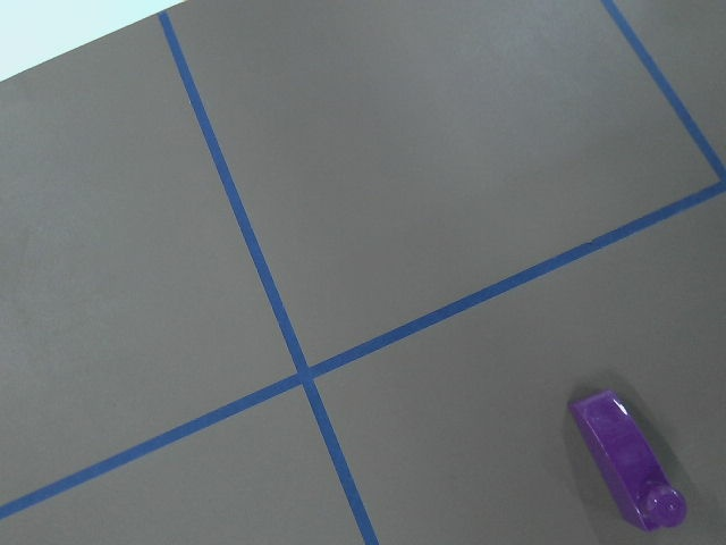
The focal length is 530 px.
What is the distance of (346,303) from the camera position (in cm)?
45.0

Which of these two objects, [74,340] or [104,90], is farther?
[104,90]

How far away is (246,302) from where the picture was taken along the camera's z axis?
45.6 centimetres

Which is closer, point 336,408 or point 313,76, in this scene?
point 336,408

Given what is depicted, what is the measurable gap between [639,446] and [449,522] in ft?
0.495

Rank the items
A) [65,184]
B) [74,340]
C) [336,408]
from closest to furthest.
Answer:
[336,408]
[74,340]
[65,184]

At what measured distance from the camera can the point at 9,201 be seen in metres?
0.494

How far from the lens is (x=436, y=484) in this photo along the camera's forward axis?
0.413 m

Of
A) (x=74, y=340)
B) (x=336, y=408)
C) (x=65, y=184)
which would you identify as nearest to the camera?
(x=336, y=408)

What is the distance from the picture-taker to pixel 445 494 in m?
0.411

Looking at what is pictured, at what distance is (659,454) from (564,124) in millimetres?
288

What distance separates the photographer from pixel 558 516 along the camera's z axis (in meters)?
0.404

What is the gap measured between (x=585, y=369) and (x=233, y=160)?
356 millimetres

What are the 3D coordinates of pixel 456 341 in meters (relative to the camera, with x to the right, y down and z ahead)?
(0.077, 0.054, 0.437)

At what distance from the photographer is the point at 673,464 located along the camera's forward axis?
40.8 cm

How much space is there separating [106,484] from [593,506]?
0.388 meters

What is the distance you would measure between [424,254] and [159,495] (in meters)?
0.294

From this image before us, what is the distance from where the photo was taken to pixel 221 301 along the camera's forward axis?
1.503ft

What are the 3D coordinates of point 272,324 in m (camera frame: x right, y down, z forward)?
(-0.077, 0.041, 0.450)

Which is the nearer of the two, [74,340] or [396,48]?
[74,340]

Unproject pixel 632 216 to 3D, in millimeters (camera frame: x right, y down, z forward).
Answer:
(230, -51, 451)

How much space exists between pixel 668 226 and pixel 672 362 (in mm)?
115

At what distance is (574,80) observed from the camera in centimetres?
48.4
